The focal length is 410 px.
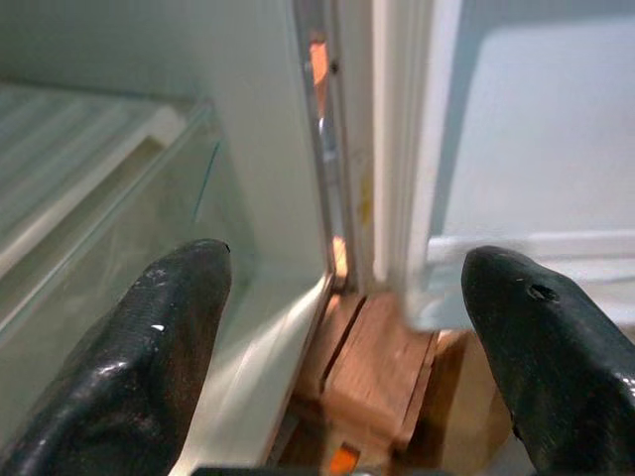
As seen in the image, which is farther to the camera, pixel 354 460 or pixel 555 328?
pixel 354 460

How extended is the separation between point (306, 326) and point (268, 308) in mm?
47

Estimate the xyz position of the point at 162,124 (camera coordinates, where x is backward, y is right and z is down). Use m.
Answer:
(-0.274, -0.112, -0.080)

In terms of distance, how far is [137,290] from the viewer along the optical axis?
0.227 feet

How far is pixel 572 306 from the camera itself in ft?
0.223

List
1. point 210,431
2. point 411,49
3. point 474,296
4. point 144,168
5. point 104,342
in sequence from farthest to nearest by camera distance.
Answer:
point 210,431 → point 144,168 → point 411,49 → point 474,296 → point 104,342

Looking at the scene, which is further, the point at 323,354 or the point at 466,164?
the point at 323,354

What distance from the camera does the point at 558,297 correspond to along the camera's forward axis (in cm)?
7.0

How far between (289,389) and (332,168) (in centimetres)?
21.6

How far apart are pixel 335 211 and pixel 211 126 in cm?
13.4

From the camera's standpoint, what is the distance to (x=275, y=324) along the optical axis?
1.394 feet

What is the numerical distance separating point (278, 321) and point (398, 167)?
0.233 m

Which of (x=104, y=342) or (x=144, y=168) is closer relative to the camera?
(x=104, y=342)

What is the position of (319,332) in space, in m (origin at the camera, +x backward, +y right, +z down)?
(-0.477, -0.004, 0.113)

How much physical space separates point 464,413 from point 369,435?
14.0 cm

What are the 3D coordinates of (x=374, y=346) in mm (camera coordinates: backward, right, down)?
(-465, 60, 126)

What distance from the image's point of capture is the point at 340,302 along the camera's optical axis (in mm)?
498

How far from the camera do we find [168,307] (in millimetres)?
66

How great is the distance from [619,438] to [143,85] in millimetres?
340

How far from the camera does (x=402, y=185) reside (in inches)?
10.74

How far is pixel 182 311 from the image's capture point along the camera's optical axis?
2.70 inches

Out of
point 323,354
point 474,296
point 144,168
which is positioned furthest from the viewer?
point 323,354

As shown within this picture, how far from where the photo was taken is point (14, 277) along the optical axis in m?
0.201
